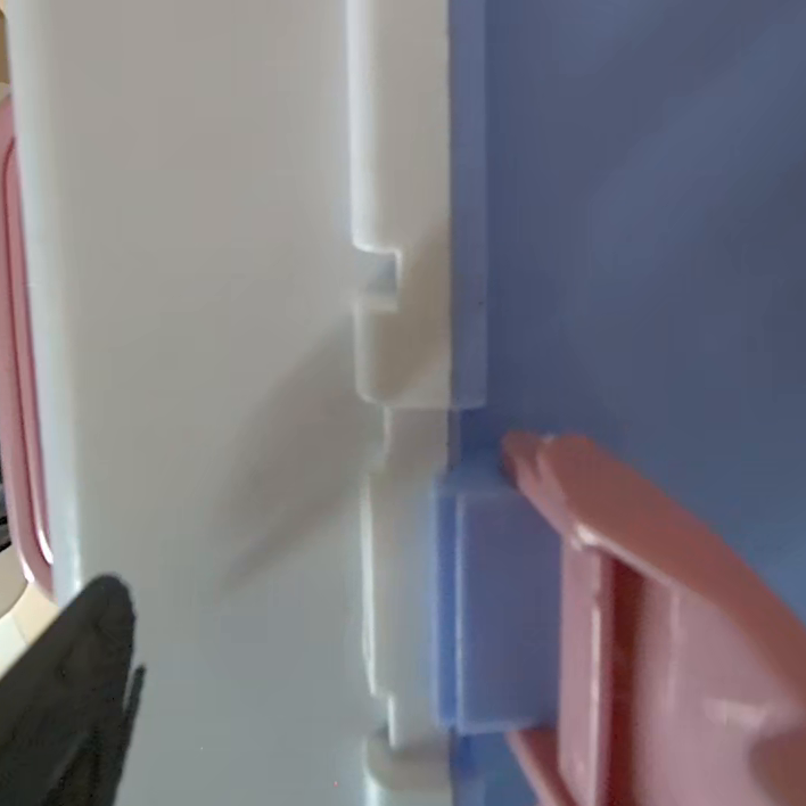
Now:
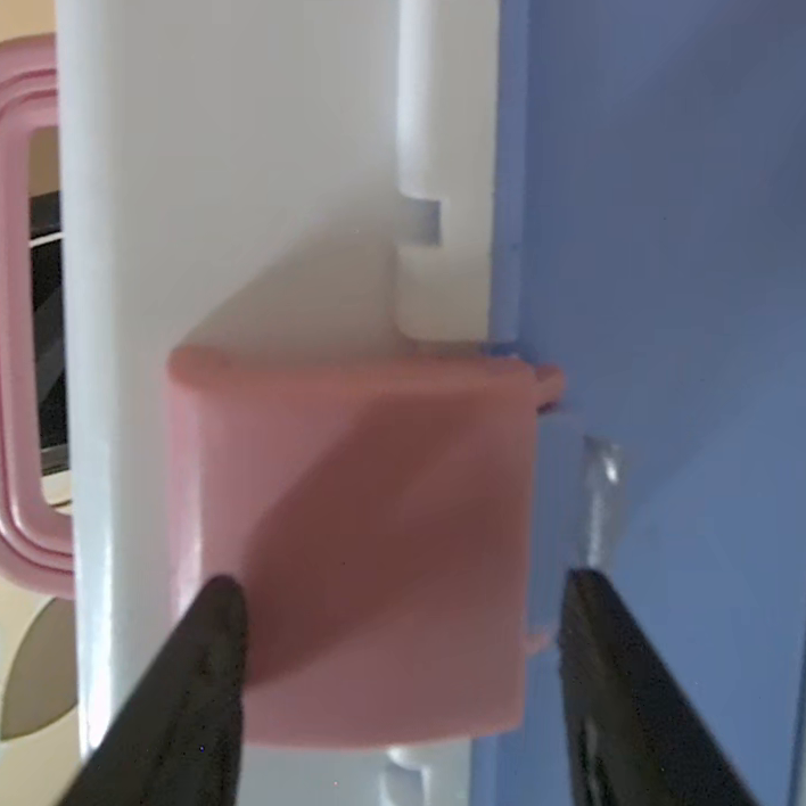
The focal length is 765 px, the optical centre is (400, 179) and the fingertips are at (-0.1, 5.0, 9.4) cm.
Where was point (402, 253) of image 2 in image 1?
[358, 312]
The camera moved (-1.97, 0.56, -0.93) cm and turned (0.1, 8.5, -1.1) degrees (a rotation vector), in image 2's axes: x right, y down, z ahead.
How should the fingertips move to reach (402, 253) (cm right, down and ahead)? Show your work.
In image 1: (358, 312)
Lens distortion: small
Corrected for the turn = (358, 312) rotated by (-0.1, -8.5, 1.1) degrees = (240, 314)
Parallax in x = 240 - 402 = -162 px
Pixels from centre = 240 - 400 = -160 px
Depth = (focal length * move right - pixels from centre * move ahead) / parallax = (765 * (-1.97) - (-160) * (-0.93)) / (-162) = (-1507.05 - 148.8) / (-162) = -1655.85 / (-162) = 10.2 cm
Right of the camera = (x - centre x) * depth / focal length = (402 - 400) * 10.2 / 765 = 0.0 cm
Down from the camera = (y - centre y) * depth / focal length = (253 - 179) * 10.2 / 765 = 1.0 cm
Offset = (right, down, depth) - fingertips = (0.0, 1.0, 10.2) - (-0.1, 5.0, 9.4) = (0.1, -4.0, 0.8) cm
Would the fingertips close on that exact spot? no
